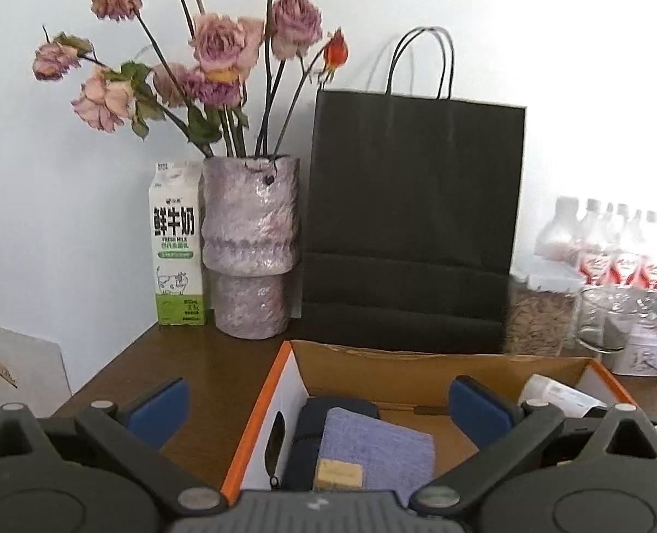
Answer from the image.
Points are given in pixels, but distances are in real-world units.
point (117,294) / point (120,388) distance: 337 mm
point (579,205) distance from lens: 528 mm
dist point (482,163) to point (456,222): 77 mm
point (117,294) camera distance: 688 mm
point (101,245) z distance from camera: 665 mm
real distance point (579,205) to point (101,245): 806 mm
